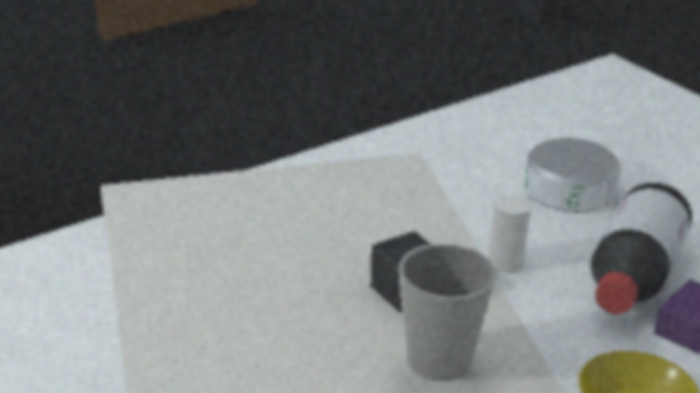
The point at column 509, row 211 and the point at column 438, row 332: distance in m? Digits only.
0.164

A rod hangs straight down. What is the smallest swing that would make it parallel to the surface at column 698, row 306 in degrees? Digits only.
89

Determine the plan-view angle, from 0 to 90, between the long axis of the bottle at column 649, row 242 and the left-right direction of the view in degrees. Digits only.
64

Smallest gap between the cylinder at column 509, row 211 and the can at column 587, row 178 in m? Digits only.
0.083

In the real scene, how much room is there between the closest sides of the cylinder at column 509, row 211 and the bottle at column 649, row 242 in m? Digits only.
0.056

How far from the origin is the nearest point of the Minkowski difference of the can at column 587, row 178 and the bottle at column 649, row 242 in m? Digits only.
0.037

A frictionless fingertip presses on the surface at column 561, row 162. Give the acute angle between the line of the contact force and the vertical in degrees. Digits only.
1

